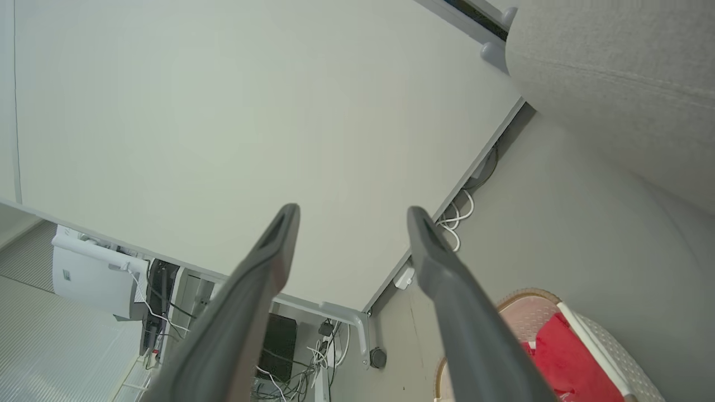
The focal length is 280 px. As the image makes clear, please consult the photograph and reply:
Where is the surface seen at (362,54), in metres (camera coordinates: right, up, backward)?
(0.018, 0.333, -0.620)

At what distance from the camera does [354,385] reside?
41.46 inches

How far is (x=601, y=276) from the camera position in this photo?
450 millimetres

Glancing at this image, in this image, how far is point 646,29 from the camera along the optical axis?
179 millimetres

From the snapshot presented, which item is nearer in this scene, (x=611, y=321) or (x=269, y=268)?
(x=269, y=268)

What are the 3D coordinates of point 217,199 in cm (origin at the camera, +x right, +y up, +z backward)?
(-39.8, 0.2, -78.8)

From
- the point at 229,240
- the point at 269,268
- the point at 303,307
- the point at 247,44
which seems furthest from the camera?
the point at 303,307

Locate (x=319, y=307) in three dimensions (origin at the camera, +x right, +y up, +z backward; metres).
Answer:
(-0.133, -0.407, -1.029)

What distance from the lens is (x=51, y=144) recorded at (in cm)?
68.0

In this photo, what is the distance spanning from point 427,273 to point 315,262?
88.1 centimetres

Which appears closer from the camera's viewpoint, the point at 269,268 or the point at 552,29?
the point at 269,268

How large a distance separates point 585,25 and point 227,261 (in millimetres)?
993

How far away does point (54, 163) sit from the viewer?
0.707m

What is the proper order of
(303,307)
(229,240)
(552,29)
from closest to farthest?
(552,29) < (229,240) < (303,307)

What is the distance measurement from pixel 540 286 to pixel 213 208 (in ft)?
2.788

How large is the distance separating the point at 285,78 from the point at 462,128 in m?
0.465

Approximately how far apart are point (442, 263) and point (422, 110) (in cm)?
67.8

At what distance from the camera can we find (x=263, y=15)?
571mm

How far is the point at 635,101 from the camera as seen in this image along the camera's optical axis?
19.6cm

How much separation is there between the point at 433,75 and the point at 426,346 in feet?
2.400

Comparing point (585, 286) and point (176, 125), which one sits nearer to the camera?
point (585, 286)

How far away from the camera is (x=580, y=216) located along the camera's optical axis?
0.520 m

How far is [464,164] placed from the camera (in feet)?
2.528
